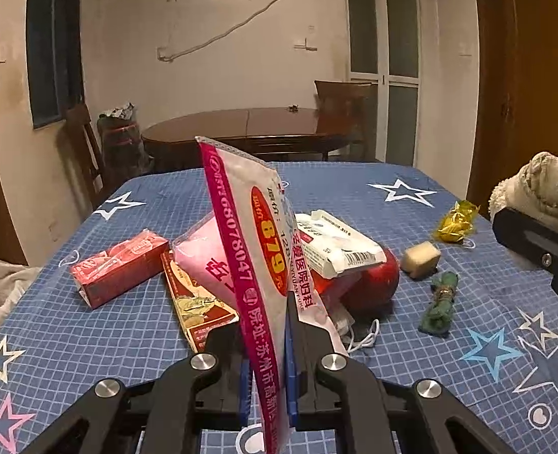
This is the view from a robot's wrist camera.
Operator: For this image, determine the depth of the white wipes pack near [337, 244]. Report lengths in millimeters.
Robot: About 262mm
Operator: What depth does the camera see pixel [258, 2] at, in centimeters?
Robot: About 179.5cm
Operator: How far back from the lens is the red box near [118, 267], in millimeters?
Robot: About 337mm
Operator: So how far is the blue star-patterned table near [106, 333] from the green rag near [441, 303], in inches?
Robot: About 14.3in
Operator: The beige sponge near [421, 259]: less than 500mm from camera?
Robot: Yes
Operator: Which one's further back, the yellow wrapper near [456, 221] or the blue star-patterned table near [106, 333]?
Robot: The yellow wrapper
